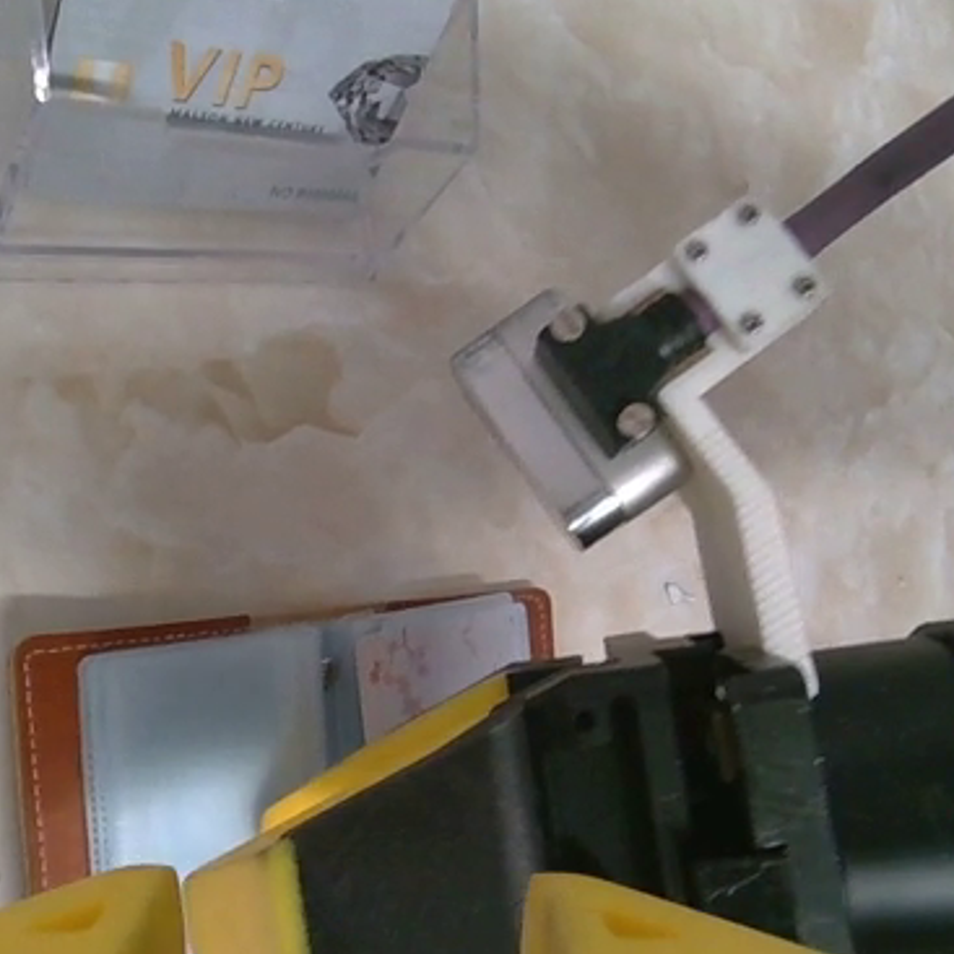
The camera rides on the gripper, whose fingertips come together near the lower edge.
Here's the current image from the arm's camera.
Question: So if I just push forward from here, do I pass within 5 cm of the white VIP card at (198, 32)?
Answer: Nope.

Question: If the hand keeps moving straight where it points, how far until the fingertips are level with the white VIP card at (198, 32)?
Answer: 15.1 cm.

